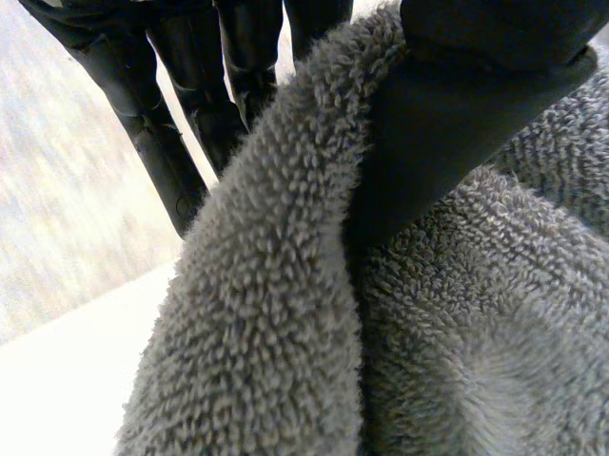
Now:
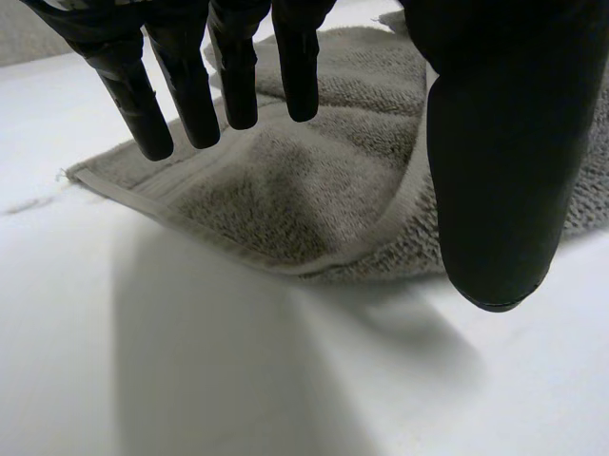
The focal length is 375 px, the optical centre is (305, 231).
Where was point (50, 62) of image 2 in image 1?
[79, 326]
